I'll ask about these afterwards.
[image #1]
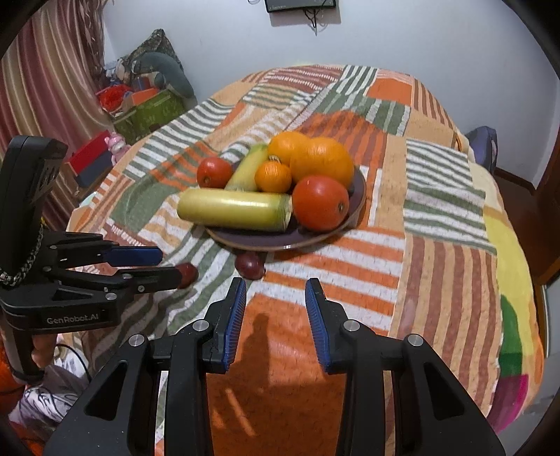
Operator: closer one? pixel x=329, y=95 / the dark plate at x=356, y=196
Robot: The dark plate at x=356, y=196, I think.
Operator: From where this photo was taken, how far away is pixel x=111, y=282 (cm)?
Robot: Its depth is about 10.2 cm.
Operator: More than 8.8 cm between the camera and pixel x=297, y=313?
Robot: Yes
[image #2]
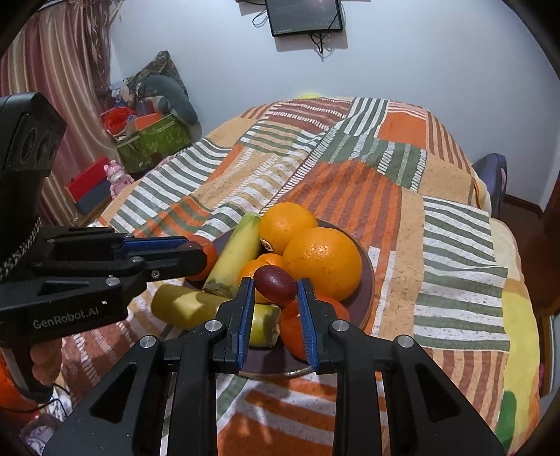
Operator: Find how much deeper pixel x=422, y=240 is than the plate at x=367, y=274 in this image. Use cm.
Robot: My estimate is 2.9 cm.
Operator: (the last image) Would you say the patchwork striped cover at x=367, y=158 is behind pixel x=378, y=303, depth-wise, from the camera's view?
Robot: Yes
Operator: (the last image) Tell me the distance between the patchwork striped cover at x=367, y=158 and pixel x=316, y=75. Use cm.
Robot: Somewhere around 101.7 cm.
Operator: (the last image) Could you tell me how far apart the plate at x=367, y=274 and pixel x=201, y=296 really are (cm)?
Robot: It's about 14.6 cm.
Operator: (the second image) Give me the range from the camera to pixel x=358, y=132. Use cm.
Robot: 42.1 cm.
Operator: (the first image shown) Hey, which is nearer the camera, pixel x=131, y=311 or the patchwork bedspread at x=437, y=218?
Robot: Pixel x=131, y=311 is closest.
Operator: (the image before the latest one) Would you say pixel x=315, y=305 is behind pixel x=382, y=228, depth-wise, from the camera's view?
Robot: No
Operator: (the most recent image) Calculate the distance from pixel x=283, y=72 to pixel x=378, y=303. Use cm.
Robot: 132.7 cm or so.
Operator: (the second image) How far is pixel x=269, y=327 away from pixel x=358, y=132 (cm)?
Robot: Approximately 44.3 cm.
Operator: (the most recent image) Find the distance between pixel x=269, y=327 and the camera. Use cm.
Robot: Estimated at 14.8 cm.
